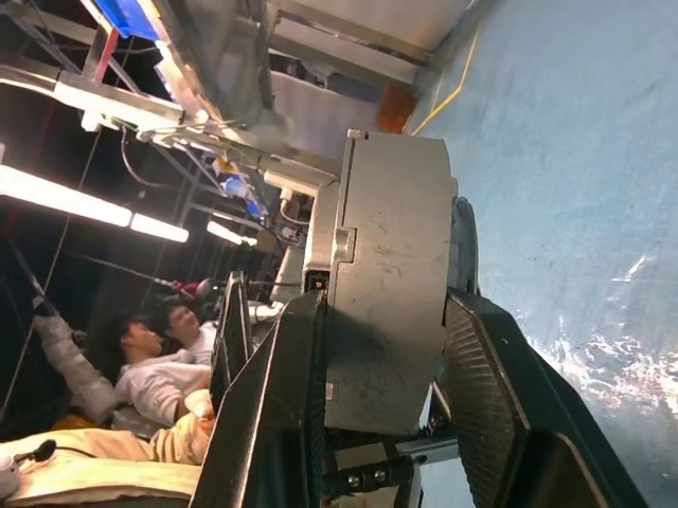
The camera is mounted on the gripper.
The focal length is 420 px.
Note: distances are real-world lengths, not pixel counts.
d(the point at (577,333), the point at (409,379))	177 mm
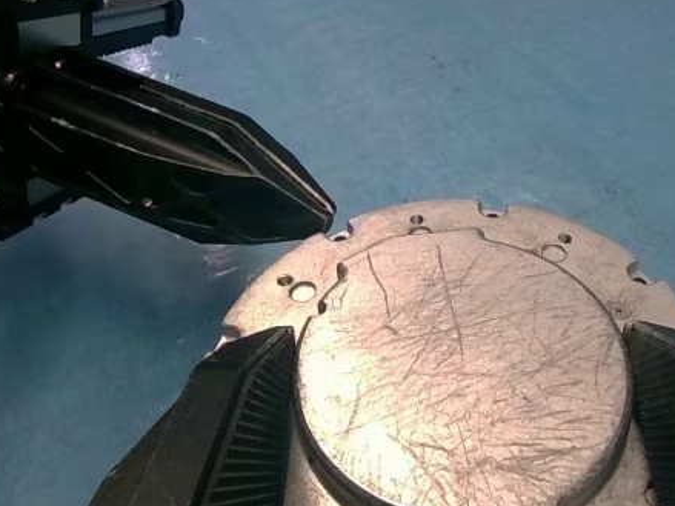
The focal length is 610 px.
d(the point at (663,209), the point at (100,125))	155 mm
